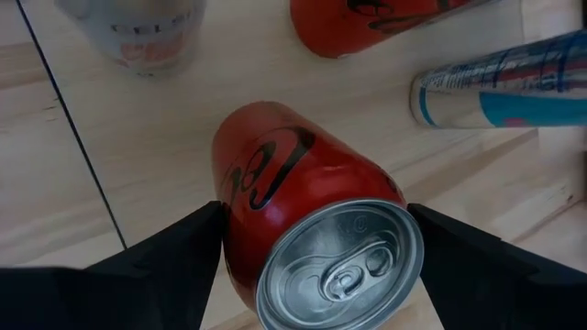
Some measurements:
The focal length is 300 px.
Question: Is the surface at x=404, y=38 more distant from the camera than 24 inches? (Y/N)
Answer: N

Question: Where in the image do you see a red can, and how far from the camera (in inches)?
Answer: x=307, y=206, 3.1 inches

